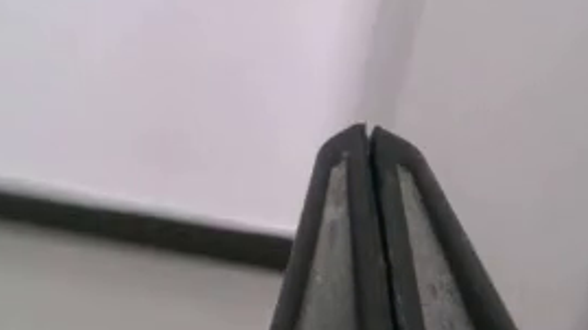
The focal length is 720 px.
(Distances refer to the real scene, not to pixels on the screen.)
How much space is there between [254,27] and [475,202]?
38.8 cm

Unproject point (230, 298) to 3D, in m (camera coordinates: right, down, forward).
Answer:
(-0.094, 0.199, 1.061)

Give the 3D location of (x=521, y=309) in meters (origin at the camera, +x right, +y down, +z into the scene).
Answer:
(0.241, 0.153, 0.743)

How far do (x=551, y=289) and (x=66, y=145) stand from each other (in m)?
0.686

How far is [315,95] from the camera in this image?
95.2 cm

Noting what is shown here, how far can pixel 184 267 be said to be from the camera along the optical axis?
109.2cm

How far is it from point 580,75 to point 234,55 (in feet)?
1.540

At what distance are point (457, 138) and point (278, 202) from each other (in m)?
0.454

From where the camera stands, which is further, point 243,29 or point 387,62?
point 243,29

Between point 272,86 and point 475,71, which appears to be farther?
point 272,86

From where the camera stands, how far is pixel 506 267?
0.714 metres

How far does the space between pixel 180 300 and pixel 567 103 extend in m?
0.647

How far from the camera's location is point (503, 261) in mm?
711

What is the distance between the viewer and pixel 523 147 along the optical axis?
636mm

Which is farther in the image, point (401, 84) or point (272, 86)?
point (272, 86)

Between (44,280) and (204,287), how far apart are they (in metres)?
0.232

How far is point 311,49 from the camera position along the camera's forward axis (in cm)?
91.7

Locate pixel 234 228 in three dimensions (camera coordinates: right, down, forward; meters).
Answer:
(-0.087, 0.095, 1.069)

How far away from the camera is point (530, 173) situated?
0.652m

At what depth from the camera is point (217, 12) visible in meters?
0.905

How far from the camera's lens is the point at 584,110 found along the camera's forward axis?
612mm
